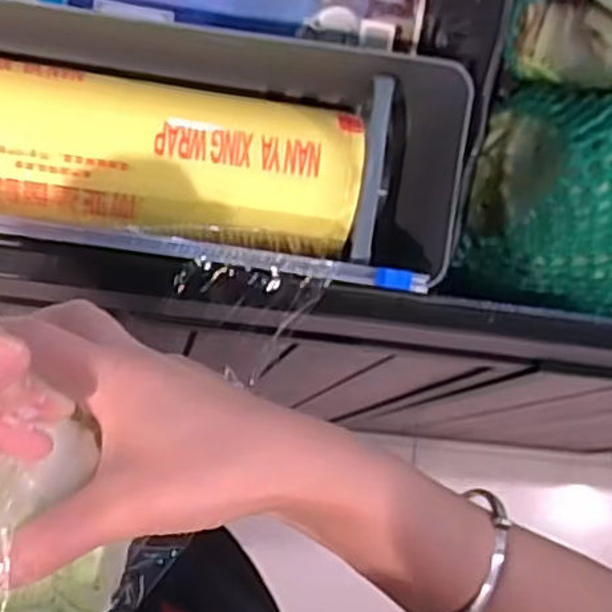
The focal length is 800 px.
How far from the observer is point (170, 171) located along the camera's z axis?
0.46 meters

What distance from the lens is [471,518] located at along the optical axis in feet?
1.05

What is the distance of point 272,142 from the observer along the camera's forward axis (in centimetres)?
46.7

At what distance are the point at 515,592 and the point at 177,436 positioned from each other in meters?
0.14

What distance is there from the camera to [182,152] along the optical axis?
0.46 meters

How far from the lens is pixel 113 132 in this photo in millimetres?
452

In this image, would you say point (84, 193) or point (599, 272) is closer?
point (84, 193)

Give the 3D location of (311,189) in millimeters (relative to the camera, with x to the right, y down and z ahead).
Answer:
(1, -65, 475)

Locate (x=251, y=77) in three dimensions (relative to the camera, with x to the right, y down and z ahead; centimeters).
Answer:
(-3.7, -14.2, 52.9)

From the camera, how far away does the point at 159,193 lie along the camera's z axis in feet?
1.51

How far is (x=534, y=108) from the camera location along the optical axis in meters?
0.52

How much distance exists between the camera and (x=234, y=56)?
0.53m

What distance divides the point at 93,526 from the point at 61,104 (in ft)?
0.86

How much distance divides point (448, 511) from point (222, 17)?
0.39m

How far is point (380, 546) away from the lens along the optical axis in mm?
307

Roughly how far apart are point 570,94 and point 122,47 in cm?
27.8

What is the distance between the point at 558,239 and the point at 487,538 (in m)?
0.23

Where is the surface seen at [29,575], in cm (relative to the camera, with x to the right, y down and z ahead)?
(-10.1, 9.9, 27.8)

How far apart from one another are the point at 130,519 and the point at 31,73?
0.28m
